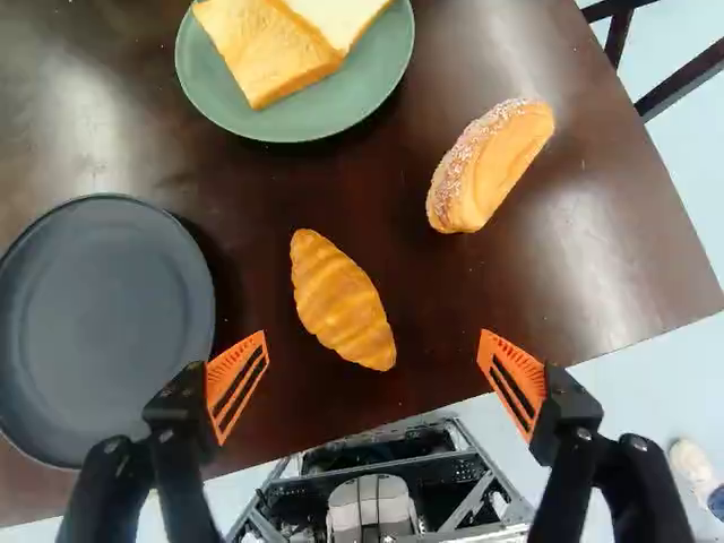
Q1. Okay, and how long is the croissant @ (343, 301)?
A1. Best guess, 12.9 centimetres.

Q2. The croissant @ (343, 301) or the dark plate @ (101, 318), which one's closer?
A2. It looks like the croissant is nearer.

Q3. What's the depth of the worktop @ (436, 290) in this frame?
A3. It's about 25.5 centimetres away.

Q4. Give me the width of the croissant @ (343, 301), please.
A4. My estimate is 6.8 centimetres.

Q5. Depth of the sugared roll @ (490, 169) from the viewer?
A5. Roughly 21.3 centimetres.

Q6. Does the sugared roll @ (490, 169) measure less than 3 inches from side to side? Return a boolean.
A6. True

